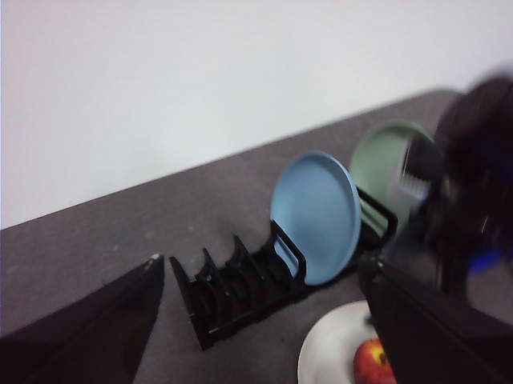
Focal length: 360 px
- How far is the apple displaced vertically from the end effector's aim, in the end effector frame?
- 243 mm down.
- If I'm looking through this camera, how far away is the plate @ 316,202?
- Approx. 571 mm.
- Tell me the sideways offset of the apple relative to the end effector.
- 117 mm right.
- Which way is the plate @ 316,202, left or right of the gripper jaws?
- Right.
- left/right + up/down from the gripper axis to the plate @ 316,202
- 84 mm right, then 142 mm down.
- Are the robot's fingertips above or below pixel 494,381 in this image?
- Above.
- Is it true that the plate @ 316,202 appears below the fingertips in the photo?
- No.
